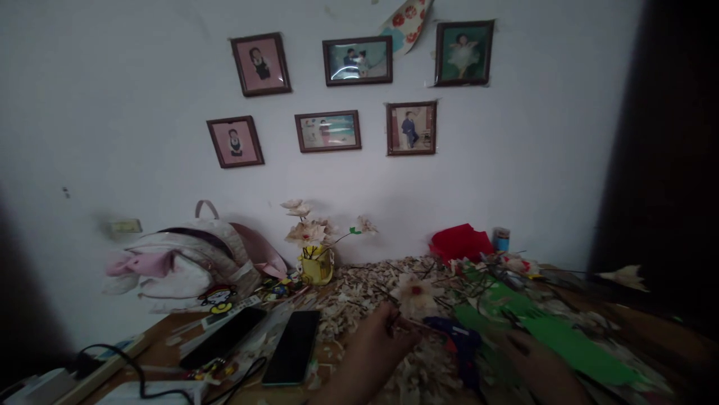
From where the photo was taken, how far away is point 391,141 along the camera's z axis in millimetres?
564

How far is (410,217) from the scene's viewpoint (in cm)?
62.5

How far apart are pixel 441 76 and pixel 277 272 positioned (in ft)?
3.238

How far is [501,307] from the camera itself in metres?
0.427

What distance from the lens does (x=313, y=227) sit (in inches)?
15.69

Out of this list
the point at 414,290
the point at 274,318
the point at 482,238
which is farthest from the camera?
the point at 482,238

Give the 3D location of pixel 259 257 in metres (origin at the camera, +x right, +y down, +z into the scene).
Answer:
(-0.387, 0.294, 0.680)

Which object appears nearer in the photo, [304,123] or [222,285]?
[222,285]

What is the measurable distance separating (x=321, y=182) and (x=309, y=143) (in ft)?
0.552

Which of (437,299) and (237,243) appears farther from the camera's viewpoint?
(237,243)

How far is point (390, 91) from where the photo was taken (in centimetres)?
54.1

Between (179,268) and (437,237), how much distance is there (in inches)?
27.83

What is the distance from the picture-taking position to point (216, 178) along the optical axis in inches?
24.38

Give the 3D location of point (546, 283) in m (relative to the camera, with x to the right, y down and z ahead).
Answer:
(0.562, 0.332, 0.526)

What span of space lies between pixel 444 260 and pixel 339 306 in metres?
0.345

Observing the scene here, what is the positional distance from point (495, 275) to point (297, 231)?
0.582 m

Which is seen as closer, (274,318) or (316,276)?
(274,318)

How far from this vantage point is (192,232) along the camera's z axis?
505mm

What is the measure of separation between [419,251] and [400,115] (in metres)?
0.620

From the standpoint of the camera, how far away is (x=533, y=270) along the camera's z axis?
1.435 ft

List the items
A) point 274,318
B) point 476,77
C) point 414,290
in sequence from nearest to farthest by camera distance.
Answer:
point 414,290
point 274,318
point 476,77

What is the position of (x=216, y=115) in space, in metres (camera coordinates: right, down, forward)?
(-0.466, -0.368, 0.575)

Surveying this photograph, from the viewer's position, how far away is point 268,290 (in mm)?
534
